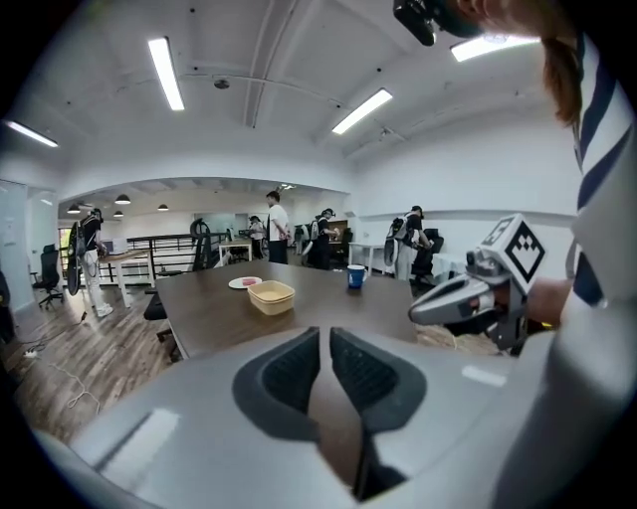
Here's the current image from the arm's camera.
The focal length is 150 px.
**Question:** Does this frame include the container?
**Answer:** yes

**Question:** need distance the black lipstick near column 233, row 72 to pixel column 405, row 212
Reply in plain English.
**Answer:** The camera can't see the black lipstick from here.

